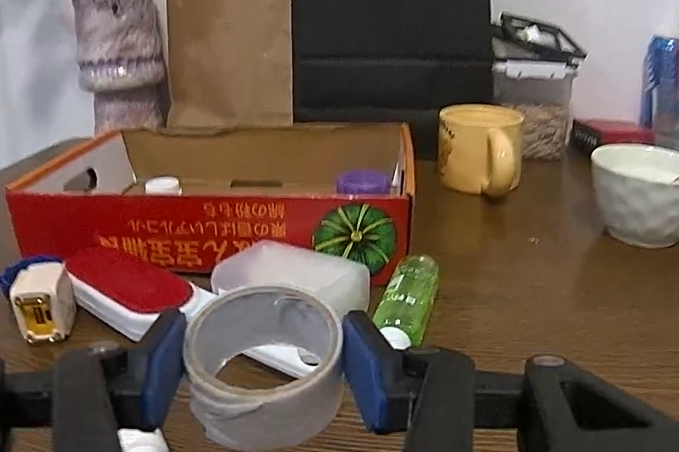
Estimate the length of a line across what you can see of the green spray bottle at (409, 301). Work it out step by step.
Physical size ≈ 3.3 cm
Opposite edges: (383, 293), (433, 309)
Apparent size = sqrt((433 - 383)^2 + (309 - 293)^2) = 52 px
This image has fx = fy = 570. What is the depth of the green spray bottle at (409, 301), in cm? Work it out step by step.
Distance = focal length * physical size / apparent size = 570 * 3.3 / 52 = 36.2 cm
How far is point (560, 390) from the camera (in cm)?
7.7
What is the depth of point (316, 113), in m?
0.74
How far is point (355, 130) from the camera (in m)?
0.60
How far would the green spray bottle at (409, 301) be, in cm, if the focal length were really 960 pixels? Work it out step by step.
Distance = focal length * physical size / apparent size = 960 * 3.3 / 52 = 60.9 cm
